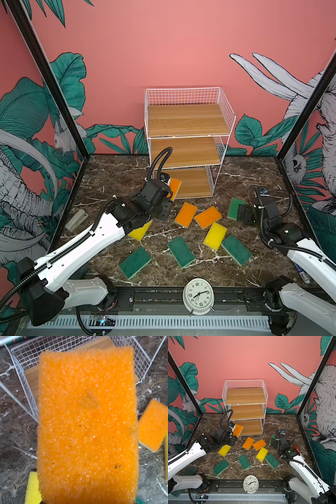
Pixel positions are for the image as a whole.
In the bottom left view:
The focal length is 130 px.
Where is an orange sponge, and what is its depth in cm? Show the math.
Position in the image: (87, 434)
Endpoints: (37, 444), (138, 444)
Span in pixels = 138 - 37 = 101 px
Actual span: about 6.4 cm
Distance = focal length * actual span / span in pixels = 130 * 6.4 / 101 = 8.2 cm
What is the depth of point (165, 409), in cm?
34.3
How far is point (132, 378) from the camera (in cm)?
8.5
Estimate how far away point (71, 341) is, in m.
0.44
